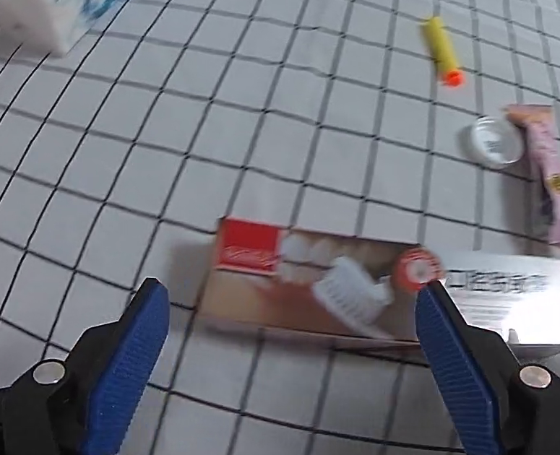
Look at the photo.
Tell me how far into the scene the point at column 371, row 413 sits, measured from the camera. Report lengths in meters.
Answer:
0.221 meters
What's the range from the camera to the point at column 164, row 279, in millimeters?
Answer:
246 millimeters
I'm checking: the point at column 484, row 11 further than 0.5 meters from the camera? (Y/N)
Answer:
N
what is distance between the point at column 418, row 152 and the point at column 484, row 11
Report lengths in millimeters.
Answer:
200 millimeters
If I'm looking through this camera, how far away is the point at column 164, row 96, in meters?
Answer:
0.298 meters
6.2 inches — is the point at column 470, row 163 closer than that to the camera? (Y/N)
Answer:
N
